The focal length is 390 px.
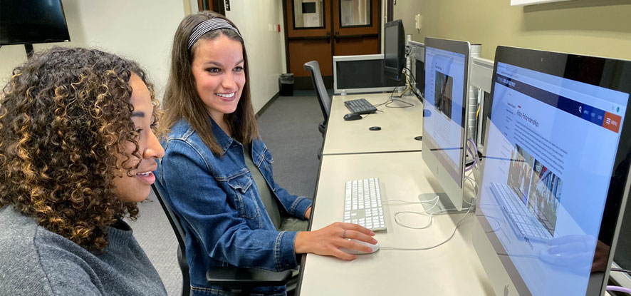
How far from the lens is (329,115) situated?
8.39 feet

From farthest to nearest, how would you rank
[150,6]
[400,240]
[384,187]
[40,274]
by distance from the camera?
[150,6], [384,187], [400,240], [40,274]

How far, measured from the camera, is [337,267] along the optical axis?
0.91m

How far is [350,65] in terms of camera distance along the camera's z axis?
319 centimetres

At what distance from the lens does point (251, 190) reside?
1211mm

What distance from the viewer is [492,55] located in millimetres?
1694

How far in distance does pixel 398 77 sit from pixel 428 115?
1505 mm

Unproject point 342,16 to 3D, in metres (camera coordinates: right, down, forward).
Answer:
(0.52, -2.48, 7.42)

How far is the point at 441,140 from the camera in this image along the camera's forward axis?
114 cm

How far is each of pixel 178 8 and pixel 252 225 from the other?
8.31ft

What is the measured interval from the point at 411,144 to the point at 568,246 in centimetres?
133

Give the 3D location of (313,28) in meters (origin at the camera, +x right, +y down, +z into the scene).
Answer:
(-0.03, -2.28, 7.46)

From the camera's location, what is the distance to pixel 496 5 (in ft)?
5.48

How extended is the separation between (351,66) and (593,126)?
2833 millimetres

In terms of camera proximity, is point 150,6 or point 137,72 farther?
point 150,6

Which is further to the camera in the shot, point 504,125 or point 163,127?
point 163,127

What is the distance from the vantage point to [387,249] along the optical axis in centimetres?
96

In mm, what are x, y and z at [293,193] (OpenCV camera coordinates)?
(-168, 341, 2930)

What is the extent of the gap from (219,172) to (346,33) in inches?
267

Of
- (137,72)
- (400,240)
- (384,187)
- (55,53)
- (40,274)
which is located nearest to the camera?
(40,274)

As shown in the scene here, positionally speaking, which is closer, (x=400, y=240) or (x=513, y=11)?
(x=400, y=240)

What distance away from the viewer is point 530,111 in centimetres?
59

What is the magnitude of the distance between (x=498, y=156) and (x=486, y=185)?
89 mm
